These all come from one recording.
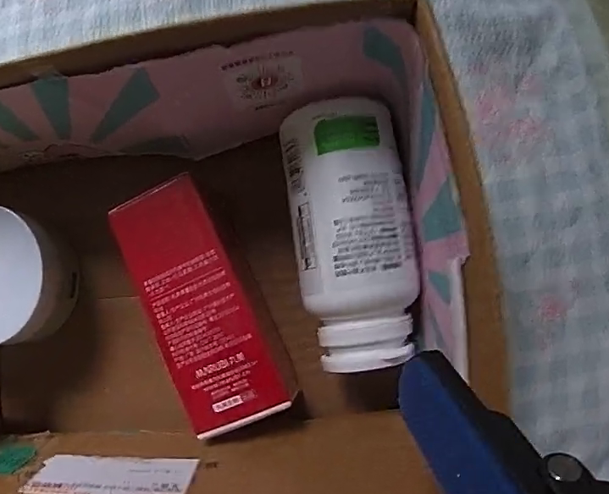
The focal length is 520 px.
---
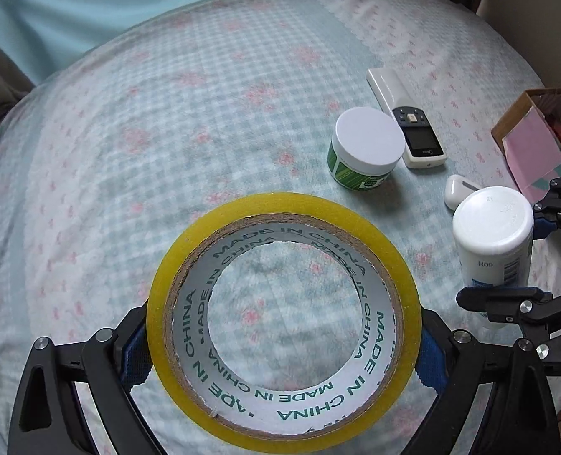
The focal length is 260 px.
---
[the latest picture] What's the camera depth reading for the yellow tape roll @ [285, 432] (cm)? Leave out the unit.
7.0
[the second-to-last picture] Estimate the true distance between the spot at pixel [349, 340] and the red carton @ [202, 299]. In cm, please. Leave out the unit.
6.0
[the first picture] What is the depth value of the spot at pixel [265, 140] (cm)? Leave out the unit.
24.1
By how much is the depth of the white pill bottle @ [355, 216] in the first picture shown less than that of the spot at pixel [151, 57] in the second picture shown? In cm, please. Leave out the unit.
13.1
